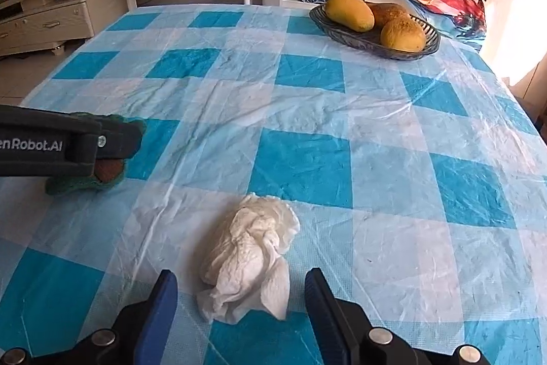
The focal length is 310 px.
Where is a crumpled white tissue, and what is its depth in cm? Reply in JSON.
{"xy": [248, 262], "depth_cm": 11.6}
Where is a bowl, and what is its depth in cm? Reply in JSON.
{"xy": [431, 46], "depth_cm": 24.2}
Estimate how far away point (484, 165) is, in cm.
16.4
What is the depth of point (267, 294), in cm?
11.3
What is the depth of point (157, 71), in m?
0.244
